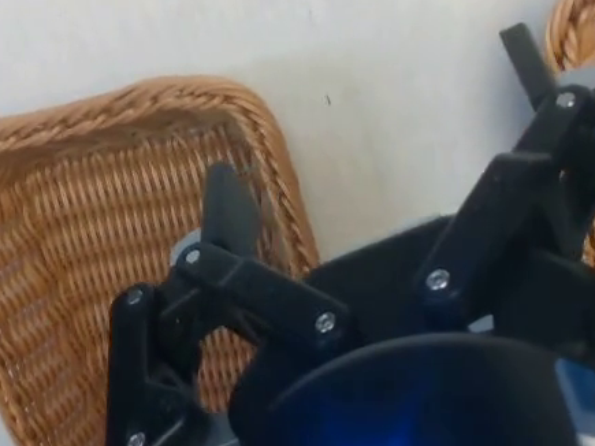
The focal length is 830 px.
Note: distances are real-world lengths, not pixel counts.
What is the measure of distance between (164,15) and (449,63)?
0.472ft

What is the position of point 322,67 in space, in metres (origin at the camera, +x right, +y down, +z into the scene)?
(0.012, -0.078, 0.420)

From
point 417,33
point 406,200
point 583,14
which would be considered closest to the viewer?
point 583,14

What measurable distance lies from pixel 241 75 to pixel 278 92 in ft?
0.068

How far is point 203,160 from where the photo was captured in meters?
0.438

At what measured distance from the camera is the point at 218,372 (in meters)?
0.487

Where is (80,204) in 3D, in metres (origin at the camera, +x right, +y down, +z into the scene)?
(-0.121, -0.010, 0.459)

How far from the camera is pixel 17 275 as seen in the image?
462 millimetres

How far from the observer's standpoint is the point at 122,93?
0.373m

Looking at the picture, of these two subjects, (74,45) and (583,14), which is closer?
(583,14)

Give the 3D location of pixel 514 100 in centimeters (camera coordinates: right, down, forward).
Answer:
(10.6, -6.0, 41.3)

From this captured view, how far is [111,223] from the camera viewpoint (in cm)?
46.1

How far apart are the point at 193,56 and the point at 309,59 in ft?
0.197

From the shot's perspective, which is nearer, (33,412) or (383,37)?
(383,37)

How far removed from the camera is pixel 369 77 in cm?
41.8

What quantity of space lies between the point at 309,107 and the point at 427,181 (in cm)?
7.2

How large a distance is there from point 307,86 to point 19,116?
141mm

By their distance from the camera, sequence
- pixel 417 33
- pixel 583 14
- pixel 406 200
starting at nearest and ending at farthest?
pixel 583 14 < pixel 417 33 < pixel 406 200

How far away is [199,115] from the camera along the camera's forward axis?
395mm

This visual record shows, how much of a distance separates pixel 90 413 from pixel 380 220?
0.214 metres

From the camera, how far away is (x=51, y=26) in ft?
1.411

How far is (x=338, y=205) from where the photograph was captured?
17.61 inches

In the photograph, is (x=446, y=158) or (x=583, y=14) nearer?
(x=583, y=14)
